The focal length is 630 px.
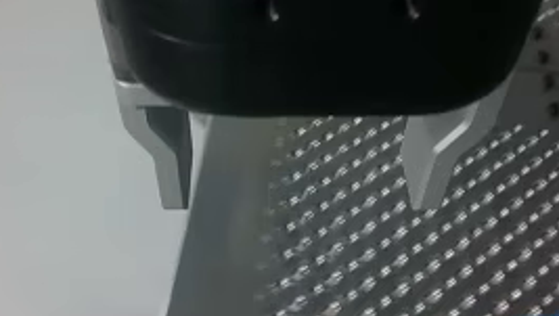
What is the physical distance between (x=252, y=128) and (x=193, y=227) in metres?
0.091

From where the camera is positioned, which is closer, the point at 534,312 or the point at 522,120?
the point at 534,312

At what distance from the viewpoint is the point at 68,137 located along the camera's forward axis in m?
0.432

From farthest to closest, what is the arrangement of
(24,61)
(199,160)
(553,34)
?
(553,34) > (24,61) > (199,160)

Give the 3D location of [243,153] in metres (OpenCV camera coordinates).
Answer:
(-0.024, -0.003, 0.427)

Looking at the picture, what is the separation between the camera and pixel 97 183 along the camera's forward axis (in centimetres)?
40.9

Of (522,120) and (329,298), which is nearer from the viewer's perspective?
(329,298)

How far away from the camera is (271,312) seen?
357 mm

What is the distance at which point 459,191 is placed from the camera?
0.437 m

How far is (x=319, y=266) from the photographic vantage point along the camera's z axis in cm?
38.1

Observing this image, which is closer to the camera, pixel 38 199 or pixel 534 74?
pixel 38 199

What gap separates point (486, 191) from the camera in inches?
17.29

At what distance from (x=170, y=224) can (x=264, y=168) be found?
73 mm

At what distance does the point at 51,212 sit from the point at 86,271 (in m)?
0.050

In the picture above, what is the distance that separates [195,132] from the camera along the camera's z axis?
441mm

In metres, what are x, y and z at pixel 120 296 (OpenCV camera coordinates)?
(-0.090, 0.079, 0.357)

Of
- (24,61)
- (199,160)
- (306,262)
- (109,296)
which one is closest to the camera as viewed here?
(109,296)

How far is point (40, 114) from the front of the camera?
0.442 meters

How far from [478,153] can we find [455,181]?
3.5 cm

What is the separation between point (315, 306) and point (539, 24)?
35.2 cm

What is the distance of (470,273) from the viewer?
0.396 m

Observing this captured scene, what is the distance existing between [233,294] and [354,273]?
0.075 m

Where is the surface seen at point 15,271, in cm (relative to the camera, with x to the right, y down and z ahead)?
(-15.1, 6.5, 35.9)
